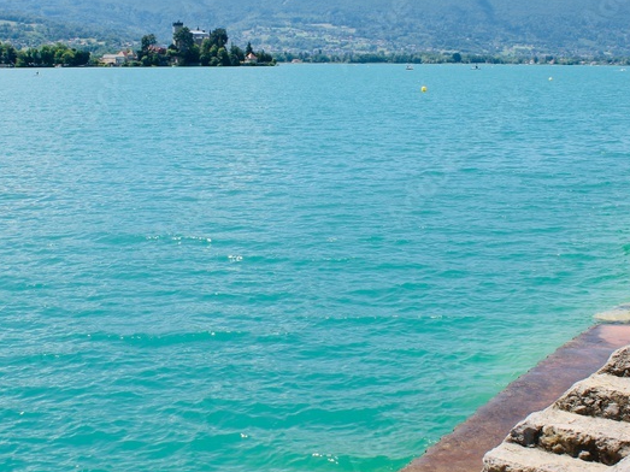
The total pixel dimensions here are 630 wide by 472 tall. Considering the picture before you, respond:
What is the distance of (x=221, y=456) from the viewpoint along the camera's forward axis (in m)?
14.8

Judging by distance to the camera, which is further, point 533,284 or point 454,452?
point 533,284

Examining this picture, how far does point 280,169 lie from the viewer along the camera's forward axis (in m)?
48.4

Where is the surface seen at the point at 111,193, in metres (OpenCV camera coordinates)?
(-9.62, -2.04, 40.09)

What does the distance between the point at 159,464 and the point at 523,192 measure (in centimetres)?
2996

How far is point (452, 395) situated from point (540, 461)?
7522 millimetres

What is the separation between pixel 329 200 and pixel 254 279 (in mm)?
13522

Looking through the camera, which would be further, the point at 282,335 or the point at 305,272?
the point at 305,272

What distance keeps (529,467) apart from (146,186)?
35116 millimetres

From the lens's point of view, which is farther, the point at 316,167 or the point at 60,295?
the point at 316,167

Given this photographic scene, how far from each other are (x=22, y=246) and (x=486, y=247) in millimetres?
15868

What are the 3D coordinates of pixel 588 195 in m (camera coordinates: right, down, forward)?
(13.01, -1.93, 40.16)

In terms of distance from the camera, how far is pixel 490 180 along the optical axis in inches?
1763

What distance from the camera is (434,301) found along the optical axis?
23016 millimetres

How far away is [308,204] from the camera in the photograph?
3742 cm

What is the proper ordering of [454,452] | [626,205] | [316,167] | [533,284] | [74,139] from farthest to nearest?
[74,139]
[316,167]
[626,205]
[533,284]
[454,452]

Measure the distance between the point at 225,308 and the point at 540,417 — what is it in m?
13.5

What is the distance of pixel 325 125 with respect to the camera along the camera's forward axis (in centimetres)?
7888

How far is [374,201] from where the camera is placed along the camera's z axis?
1497 inches

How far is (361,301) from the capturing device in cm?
2317

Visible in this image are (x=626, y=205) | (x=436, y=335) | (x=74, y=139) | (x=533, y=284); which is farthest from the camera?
(x=74, y=139)

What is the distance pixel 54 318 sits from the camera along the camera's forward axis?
2164 cm

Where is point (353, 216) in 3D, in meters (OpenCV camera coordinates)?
(1.58, -0.83, 34.74)
